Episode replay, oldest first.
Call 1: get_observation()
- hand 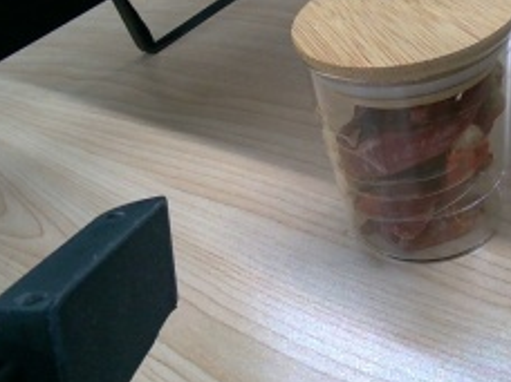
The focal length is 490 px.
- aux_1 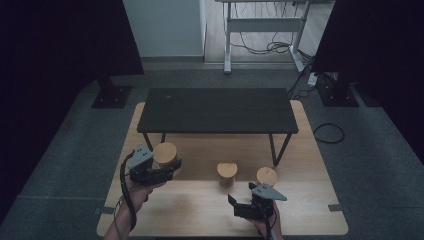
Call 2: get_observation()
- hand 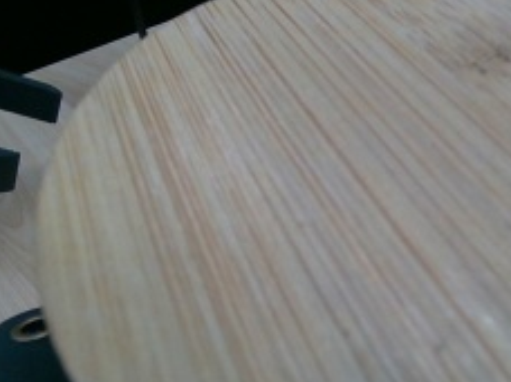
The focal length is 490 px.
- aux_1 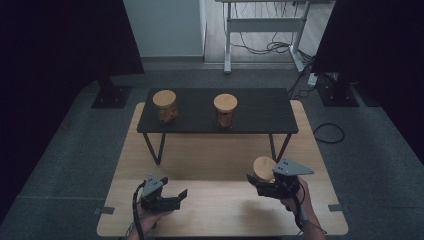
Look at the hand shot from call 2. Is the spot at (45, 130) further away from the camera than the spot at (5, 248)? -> Yes
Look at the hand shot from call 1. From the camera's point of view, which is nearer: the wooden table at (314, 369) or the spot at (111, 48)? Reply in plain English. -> Looks like the wooden table at (314, 369).
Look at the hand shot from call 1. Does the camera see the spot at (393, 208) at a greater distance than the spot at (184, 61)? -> No
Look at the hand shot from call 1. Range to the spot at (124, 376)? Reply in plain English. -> That's 8.0 centimetres.
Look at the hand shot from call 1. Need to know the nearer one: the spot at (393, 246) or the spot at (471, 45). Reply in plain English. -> It looks like the spot at (471, 45) is nearer.
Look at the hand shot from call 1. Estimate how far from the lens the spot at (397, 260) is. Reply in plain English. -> Roughly 16.6 centimetres from the viewpoint.
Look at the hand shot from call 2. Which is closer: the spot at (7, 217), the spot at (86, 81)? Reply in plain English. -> the spot at (7, 217)
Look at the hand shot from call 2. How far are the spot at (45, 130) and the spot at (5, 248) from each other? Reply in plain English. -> Looks like 13.7 centimetres.
